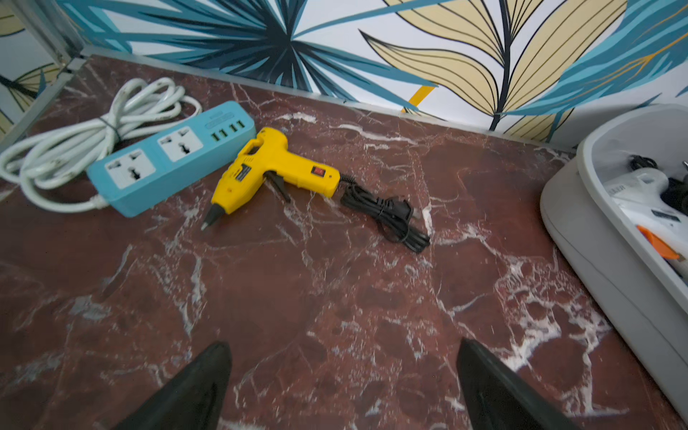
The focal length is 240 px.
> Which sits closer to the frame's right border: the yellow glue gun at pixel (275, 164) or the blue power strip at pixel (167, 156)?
the yellow glue gun
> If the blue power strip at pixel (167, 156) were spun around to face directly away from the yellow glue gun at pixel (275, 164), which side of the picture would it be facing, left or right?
left
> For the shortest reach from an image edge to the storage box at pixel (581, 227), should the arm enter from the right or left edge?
right
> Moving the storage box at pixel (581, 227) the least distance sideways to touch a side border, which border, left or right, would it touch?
right
